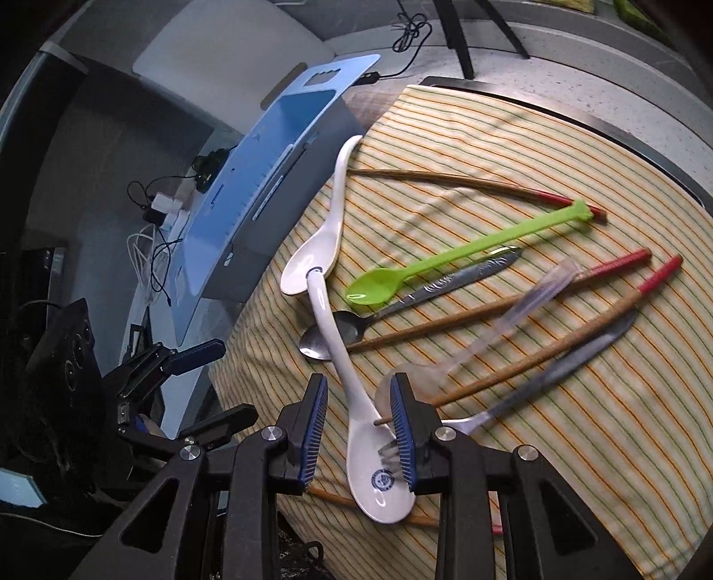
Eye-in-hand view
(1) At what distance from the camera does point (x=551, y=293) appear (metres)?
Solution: 0.122 metres
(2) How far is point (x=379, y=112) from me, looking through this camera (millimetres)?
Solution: 268 millimetres
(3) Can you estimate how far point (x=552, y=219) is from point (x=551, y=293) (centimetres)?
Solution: 4.4 centimetres
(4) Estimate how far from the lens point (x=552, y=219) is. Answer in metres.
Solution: 0.124 metres
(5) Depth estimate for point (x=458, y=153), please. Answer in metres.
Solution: 0.174 metres
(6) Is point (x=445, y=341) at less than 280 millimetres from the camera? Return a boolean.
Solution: True
